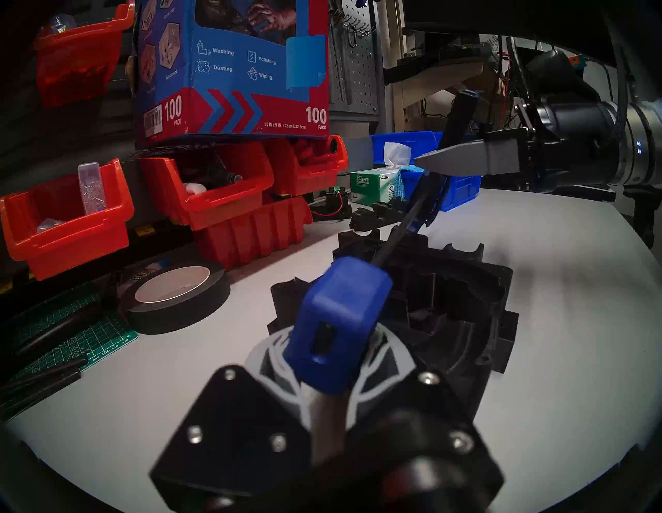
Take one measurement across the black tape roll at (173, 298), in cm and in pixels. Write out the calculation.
Real size ≈ 10.1 cm
Opposite edges: (126, 318), (225, 275)
Size in the image = √((225 − 126)² + (318 − 275)²) = 108 px
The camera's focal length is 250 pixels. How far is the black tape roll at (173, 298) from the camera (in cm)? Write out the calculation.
Distance from the camera = focal length × real size ÷ size in the image = 250 × 10.1 ÷ 108 = 23.4 cm
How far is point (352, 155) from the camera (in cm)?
61.0
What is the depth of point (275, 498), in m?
0.04
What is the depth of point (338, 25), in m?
0.50
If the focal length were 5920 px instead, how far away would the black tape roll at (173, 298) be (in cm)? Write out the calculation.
Distance from the camera = focal length × real size ÷ size in the image = 5920 × 10.1 ÷ 108 = 553.6 cm
